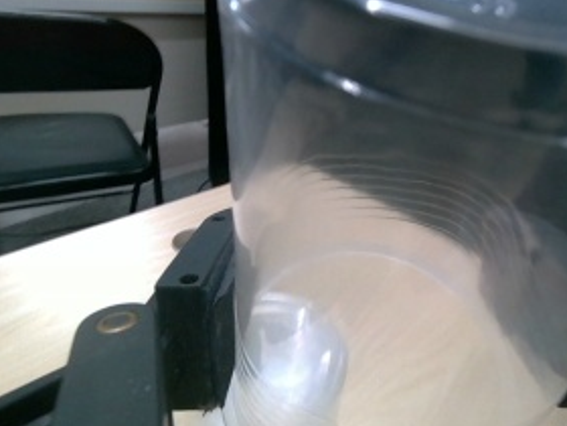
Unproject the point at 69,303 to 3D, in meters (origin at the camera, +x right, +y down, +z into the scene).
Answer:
(-0.181, 0.077, 0.396)

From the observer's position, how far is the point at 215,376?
7.9cm

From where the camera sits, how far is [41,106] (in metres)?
1.35

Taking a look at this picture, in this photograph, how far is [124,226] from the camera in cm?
50.0

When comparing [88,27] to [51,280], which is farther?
[88,27]

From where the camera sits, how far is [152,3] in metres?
1.36

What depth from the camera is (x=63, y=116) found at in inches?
49.79

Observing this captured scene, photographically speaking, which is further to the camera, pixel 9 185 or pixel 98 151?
pixel 98 151

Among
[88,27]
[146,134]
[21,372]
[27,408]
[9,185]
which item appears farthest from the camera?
[146,134]

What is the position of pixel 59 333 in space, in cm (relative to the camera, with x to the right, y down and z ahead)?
(-17.6, 9.6, 36.8)

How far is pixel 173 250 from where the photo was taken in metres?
0.47

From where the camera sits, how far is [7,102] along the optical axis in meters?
1.31

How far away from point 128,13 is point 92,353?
59.36 inches

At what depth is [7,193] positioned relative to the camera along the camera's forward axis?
3.223 feet

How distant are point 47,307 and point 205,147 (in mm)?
1571

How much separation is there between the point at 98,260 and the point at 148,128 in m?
0.78

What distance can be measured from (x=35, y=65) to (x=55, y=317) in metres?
0.71
